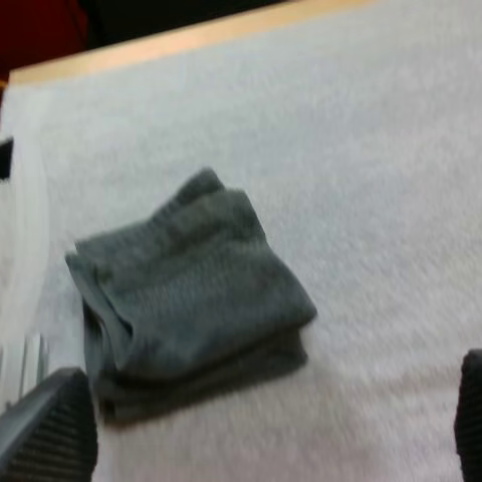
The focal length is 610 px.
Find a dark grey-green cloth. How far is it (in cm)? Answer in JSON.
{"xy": [196, 313], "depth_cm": 41.6}
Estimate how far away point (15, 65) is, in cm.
130.7
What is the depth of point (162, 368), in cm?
39.4
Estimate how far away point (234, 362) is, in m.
0.405
